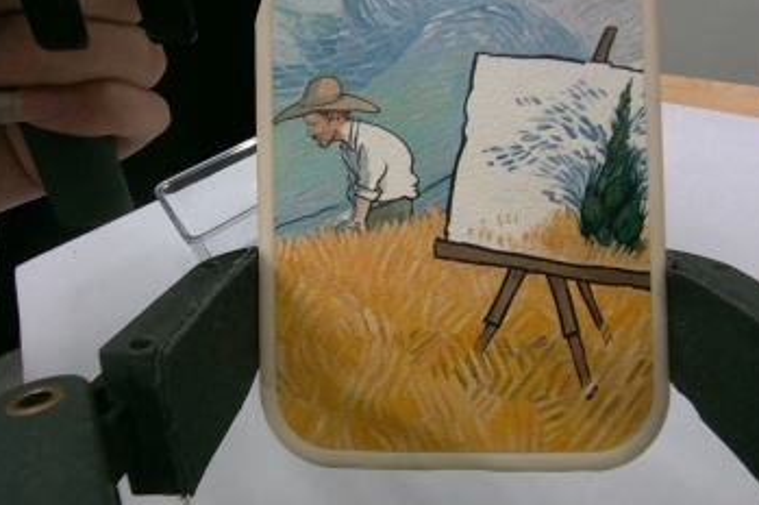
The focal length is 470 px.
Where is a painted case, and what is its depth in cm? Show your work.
Position in the image: (462, 227)
Opposite edges: (261, 228), (661, 222)
Span in the image = √((661 − 261)² + (228 − 222)²) = 400 px
True span ≈ 7.3 cm
Distance = focal length × true span / span in the image = 470 × 7.3 / 400 = 8.6 cm
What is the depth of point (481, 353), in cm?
8.4
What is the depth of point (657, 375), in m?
0.083
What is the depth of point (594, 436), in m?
0.084
